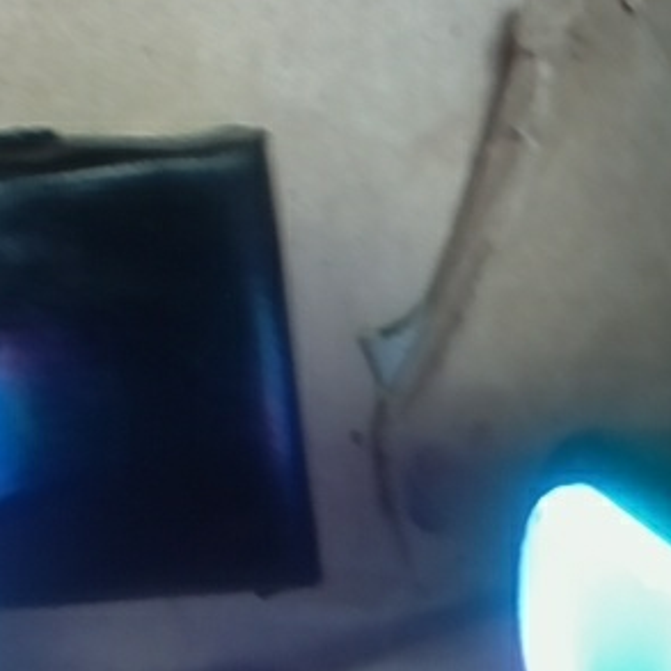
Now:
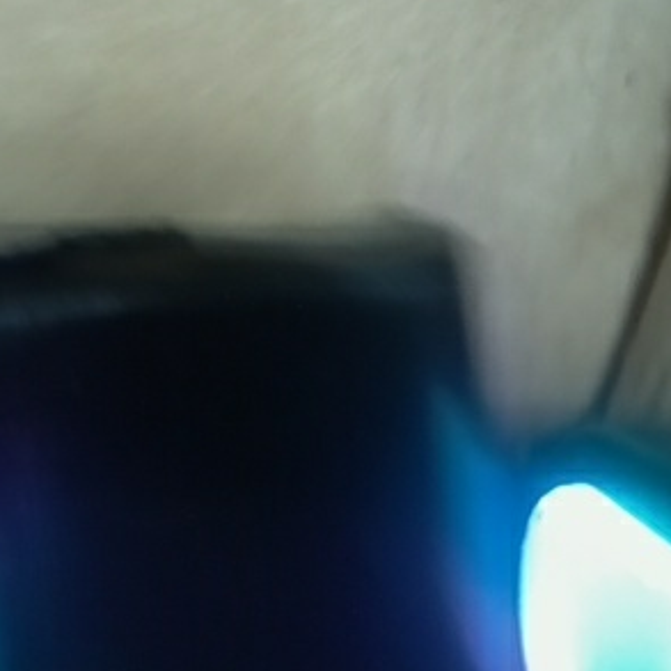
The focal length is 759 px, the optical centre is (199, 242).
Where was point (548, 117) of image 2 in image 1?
[387, 61]
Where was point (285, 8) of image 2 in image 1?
out of view
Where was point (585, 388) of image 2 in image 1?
[421, 281]
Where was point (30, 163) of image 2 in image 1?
out of view
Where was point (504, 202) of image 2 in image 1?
[353, 129]
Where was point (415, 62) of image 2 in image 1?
[278, 16]
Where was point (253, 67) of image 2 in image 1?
[146, 19]
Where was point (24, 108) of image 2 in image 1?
out of view
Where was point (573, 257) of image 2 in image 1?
[409, 174]
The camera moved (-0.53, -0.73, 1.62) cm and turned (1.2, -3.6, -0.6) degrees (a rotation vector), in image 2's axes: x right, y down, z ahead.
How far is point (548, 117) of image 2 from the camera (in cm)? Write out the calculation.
Match in image 1: (387, 61)
Lens distortion: small
Corrected for the turn = (387, 61) rotated by (-1.2, 3.6, 0.6) degrees = (439, 77)
Disparity in x = 439 - 548 = -109 px
Pixels from centre = 439 - 199 = 240 px
Depth = (focal length × move right - pixels from centre × move ahead) / disparity = (759 × (-0.53) - 240 × 1.62) / (-109) = (-402.27 - 388.8) / (-109) = -791.07 / (-109) = 7.3 cm
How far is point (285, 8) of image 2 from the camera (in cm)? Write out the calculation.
Match in image 1: out of view, so can't triangulate
Depth by eye ≈ 6.9 cm
